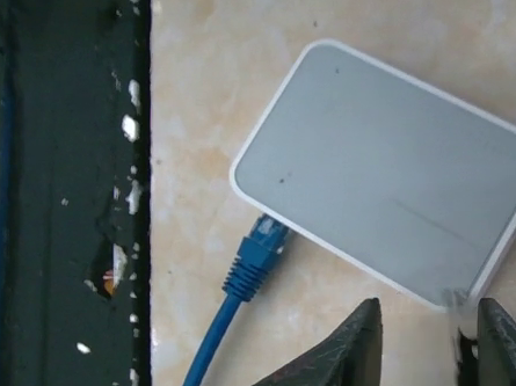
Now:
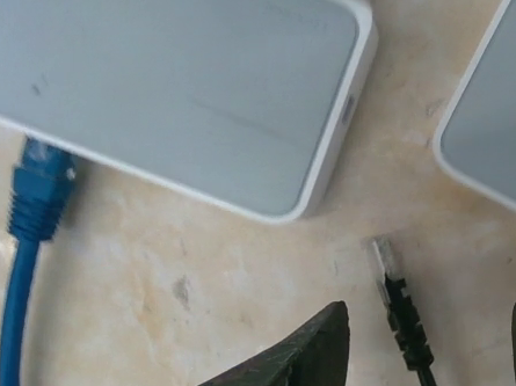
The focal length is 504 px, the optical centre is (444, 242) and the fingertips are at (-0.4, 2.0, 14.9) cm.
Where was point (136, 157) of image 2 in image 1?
[339, 240]
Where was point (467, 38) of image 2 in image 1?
out of view
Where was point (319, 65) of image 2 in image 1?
[504, 186]
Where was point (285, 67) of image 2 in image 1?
[476, 185]
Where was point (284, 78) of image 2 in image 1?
[474, 193]
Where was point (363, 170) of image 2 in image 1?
out of view
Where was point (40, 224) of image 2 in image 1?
[248, 285]
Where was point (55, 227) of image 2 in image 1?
[255, 291]
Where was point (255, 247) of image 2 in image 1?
[412, 337]
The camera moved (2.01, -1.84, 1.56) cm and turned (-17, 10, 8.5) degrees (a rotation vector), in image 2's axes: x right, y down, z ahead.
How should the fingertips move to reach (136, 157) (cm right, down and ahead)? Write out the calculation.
Match in image 1: (339, 240)
Lens distortion: small
Corrected for the turn = (339, 240) rotated by (17, -10, -8.5) degrees = (225, 106)
Parallax in x = 225 - 136 = 89 px
Pixels from centre = 225 - 444 = -219 px
Depth = (focal length * move right - pixels from centre * move ahead) / parallax = (504 * 2.01 - (-219) * 1.56) / 89 = (1013.04 - (-341.64)) / 89 = 1354.68 / 89 = 15.2 cm
Right of the camera = (x - centre x) * depth / focal length = (136 - 444) * 15.2 / 504 = -9.3 cm
Down from the camera = (y - centre y) * depth / focal length = (157 - 242) * 15.2 / 504 = -2.6 cm
Offset = (right, down, depth) - fingertips = (-9.3, -2.6, 15.2) - (-0.4, 2.0, 14.9) = (-8.9, -4.6, 0.3) cm
Between the fingers? no
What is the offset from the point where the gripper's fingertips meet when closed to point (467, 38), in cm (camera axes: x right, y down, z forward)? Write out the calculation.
Match in image 1: out of view, so can't triangulate
Depth ~ 16.3 cm
Right of the camera = (x - centre x) * depth / focal length = (467 - 444) * 16.3 / 504 = 0.7 cm
Down from the camera = (y - centre y) * depth / focal length = (38 - 242) * 16.3 / 504 = -6.6 cm
Offset = (right, down, depth) - fingertips = (0.7, -6.6, 16.3) - (-0.4, 2.0, 14.9) = (1.1, -8.6, 1.4) cm
Between the fingers? no
